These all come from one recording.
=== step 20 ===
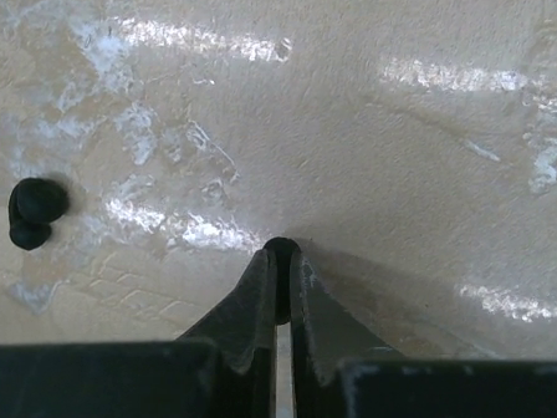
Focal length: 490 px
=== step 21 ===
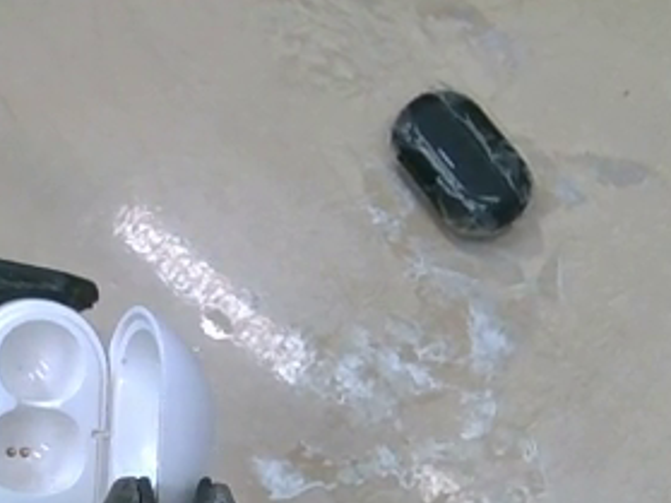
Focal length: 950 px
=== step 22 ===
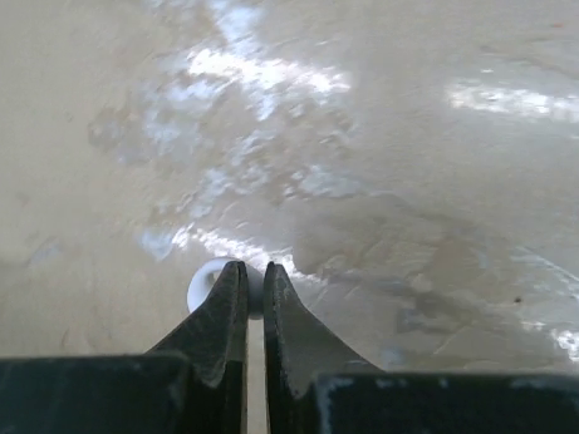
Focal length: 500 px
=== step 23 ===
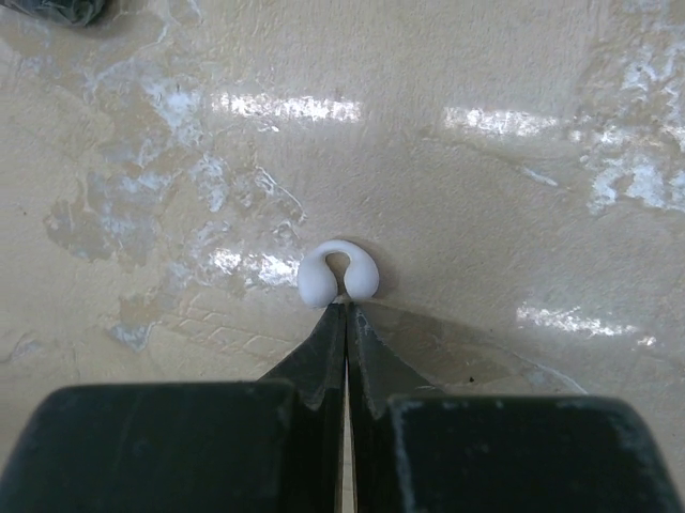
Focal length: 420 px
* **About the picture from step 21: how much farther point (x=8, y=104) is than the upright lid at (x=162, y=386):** 11.5 in.
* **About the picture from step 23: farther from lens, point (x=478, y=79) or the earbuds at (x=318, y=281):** The earbuds at (x=318, y=281).
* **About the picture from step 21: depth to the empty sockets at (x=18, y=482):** 5.9 in.
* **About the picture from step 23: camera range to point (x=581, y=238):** 4.9 in.
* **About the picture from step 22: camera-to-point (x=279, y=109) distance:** 7.6 in.
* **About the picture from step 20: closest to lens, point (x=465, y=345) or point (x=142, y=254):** Point (x=465, y=345).
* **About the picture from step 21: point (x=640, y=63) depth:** 17.3 in.
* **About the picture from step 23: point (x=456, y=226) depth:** 5.3 in.
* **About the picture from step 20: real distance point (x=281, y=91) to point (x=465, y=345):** 3.9 in.
